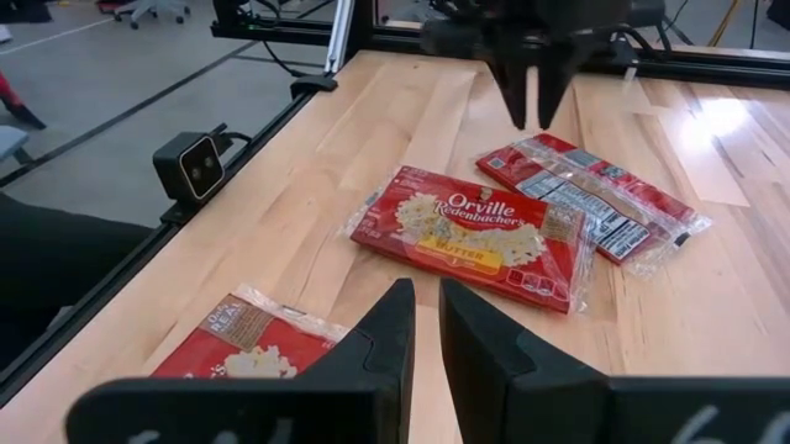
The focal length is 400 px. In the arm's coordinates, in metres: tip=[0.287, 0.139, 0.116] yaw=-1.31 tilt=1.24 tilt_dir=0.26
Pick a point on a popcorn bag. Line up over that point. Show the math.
Popcorn bag: at (491, 238)
Spot straight below the gripper: below the picture
Gap right in the picture ≈ 0.065 m
Gap up in the picture ≈ 0.158 m
Picture right, in the arm's axes = (cos(yaw), sin(yaw)) = (cos(-1.31), sin(-1.31)) = (0.258, -0.966)
Picture up, in the arm's axes = (-sin(yaw), cos(yaw)) = (0.966, 0.258)
Move = gap right * picture right + gap up * picture up = 0.065 * (0.258, -0.966) + 0.158 * (0.966, 0.258) = (0.169, -0.022) m
New position = tip + move = (0.287, 0.139) + (0.169, -0.022) = (0.456, 0.117) m
Distance to move = sqrt(0.169^2 + (-0.022)^2) = 0.170 m
Lined up before the move (within 0.02 m)? 0.170 >= 0.02, so no
